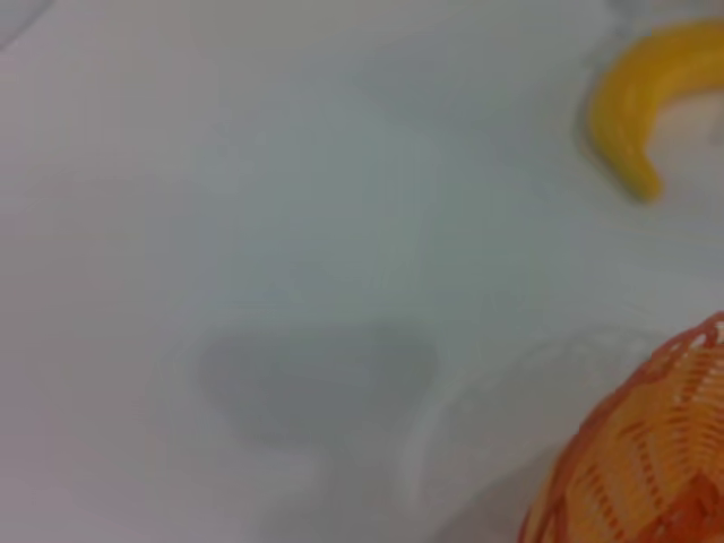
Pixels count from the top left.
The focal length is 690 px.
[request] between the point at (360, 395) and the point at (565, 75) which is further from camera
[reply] The point at (565, 75)
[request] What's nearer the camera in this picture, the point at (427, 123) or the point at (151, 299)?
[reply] The point at (151, 299)
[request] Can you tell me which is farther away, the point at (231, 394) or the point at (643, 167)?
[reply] The point at (643, 167)
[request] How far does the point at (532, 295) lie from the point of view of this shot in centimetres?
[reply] 35.2 centimeters
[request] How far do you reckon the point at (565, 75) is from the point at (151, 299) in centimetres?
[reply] 29.4 centimeters
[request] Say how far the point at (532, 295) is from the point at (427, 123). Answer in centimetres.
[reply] 13.3 centimeters
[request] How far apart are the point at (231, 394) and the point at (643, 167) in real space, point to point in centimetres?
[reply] 25.3 centimeters
